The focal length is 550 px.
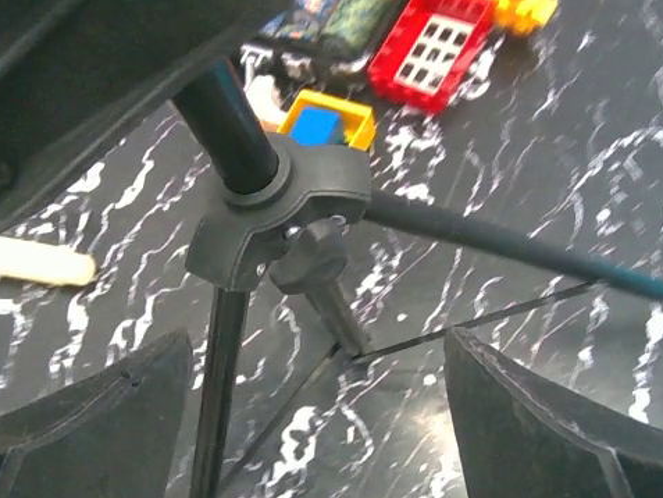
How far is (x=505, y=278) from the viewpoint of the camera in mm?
389

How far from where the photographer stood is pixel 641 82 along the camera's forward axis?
436 mm

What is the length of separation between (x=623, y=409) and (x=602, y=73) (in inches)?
10.55

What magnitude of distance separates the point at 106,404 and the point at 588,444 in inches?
3.01

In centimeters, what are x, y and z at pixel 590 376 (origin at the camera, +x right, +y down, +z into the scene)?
(16.7, 8.2, 35.1)

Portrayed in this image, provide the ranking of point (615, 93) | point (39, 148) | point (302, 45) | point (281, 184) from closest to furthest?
1. point (39, 148)
2. point (281, 184)
3. point (615, 93)
4. point (302, 45)

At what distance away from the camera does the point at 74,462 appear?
0.080 meters

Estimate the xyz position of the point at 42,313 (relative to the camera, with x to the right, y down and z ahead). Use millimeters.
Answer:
(-246, 55, 455)

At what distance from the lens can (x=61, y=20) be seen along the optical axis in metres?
0.097

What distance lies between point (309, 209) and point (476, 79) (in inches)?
13.71

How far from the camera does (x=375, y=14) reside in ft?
1.549

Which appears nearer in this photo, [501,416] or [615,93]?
[501,416]

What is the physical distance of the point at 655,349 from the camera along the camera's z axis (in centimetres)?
34.9

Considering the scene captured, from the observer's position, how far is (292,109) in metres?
0.449

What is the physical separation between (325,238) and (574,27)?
0.413 m

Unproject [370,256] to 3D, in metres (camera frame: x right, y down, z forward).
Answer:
(0.030, 0.006, 0.418)

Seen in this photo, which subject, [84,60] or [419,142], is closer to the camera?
[84,60]

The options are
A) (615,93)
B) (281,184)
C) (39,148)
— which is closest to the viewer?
(39,148)

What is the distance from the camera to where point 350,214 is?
0.179 metres

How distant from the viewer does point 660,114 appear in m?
0.420

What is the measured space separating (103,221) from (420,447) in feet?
1.085

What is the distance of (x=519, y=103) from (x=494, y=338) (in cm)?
19.9

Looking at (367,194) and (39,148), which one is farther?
(367,194)
